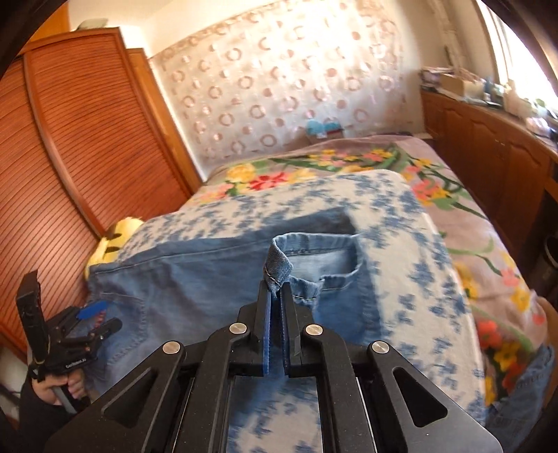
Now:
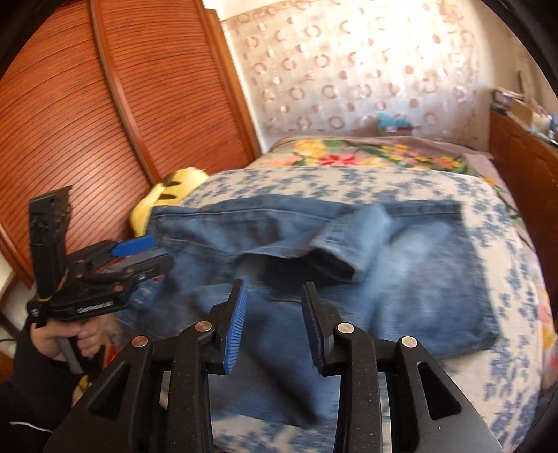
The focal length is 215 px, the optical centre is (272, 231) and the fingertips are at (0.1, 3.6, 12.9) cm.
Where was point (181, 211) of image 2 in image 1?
[108, 268]
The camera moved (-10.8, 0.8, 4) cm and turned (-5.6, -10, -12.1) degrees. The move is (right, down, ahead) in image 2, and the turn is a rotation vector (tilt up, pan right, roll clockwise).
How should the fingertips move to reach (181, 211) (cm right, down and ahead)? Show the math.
Same point in image 1: (108, 268)
Lens distortion: too large to triangulate
Estimated depth ≈ 33.4 cm
Right of the camera ≈ -15.1 cm
Down from the camera ≈ -3.2 cm
From the fingertips = (right, down, depth) − fingertips = (-15.1, -3.2, 33.4) − (0.1, 3.6, 12.9) = (-15.2, -6.8, 20.5) cm
Would the fingertips close on that exact spot? no
